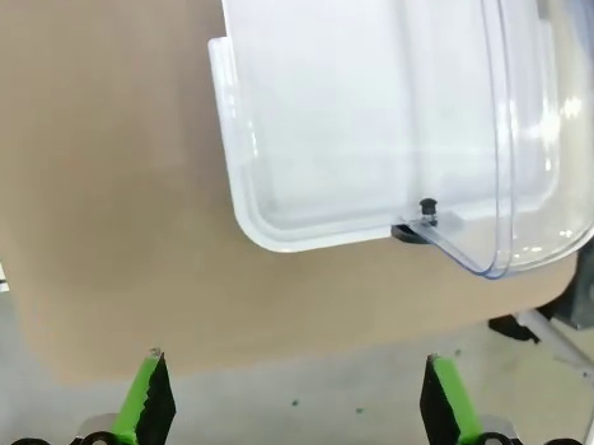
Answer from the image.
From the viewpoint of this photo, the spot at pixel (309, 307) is 434 millimeters away.
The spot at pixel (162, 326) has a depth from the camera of 423 millimeters.
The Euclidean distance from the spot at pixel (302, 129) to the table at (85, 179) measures 194 millimeters.
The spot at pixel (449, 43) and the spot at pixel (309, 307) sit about 276 millimeters from each other.
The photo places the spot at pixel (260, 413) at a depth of 1592 millimeters.
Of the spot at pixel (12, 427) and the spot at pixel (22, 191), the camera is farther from the spot at pixel (12, 427).
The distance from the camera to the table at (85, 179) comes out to 375 millimeters.
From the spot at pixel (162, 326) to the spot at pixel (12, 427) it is 1578 millimeters.
